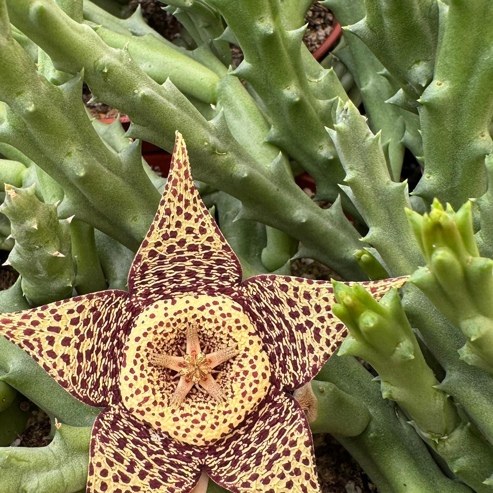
range the flower center disc at (162,380) to the spot at (332,225) - 5 centimeters
the cactus-like stem at (374,189) range from camera - 17 centimeters
more distant of the spot at (27,204) / the spot at (332,225) - the spot at (332,225)
the flower center disc z-depth - 16 centimeters
the spot at (258,324) camera range - 17 centimeters
